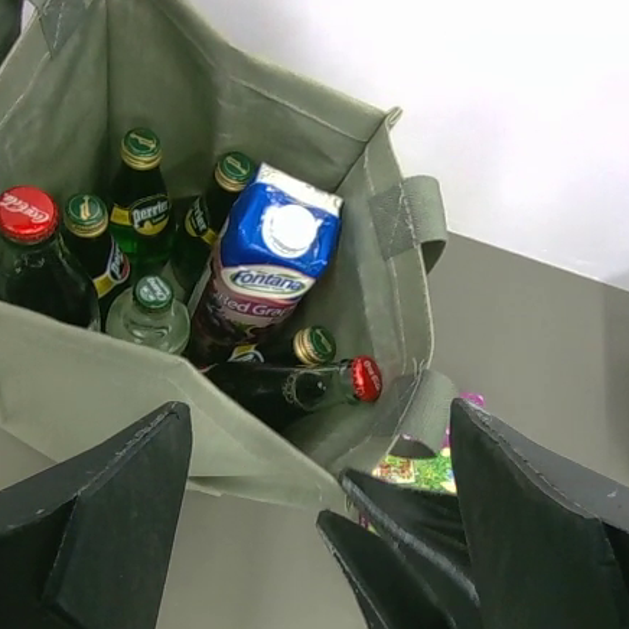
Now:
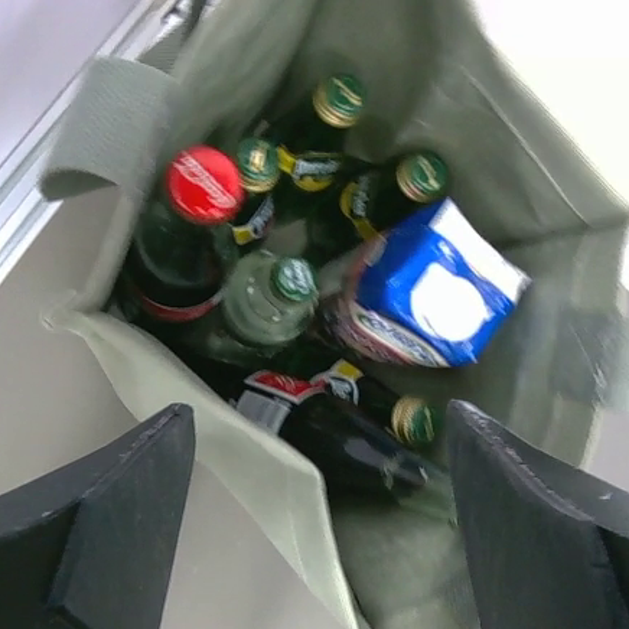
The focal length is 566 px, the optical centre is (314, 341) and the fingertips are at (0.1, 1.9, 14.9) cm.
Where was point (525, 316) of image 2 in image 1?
[349, 229]
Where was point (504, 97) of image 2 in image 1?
[266, 82]
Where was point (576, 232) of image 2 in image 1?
[356, 151]
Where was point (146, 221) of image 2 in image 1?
[2, 269]
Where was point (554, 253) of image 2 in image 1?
[351, 173]
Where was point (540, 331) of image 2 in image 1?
[361, 229]
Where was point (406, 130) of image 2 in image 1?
[216, 148]
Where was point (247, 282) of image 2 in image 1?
[123, 323]
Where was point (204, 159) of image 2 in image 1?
[21, 194]
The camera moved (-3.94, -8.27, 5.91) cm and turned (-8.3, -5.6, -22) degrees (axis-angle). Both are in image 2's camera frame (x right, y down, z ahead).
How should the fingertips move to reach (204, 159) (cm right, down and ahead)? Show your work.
Same point in image 1: (21, 194)
Lens distortion: small
Without the rotation = (21, 194) rotated by (8.3, 5.6, 22) degrees = (163, 19)
Disparity in y = 19 - 159 = -140 px
Pixels from centre = 19 - 341 = -322 px
Depth = (focal length × move down - pixels from centre × move ahead) / disparity = (566 × (-8.27) - (-322) × 5.91) / (-140) = (-4680.82 - (-1903.02)) / (-140) = -2777.8 / (-140) = 19.8 cm
Right of the camera = (x - centre x) × depth / focal length = (204 - 314) × 19.8 / 566 = -3.8 cm
Down from the camera = (y - centre y) × depth / focal length = (159 - 341) × 19.8 / 566 = -6.4 cm
Offset = (right, down, depth) - fingertips = (-3.8, -6.4, 19.8) - (0.1, 1.9, 14.9) = (-3.9, -8.3, 4.9) cm
Between the fingers? no
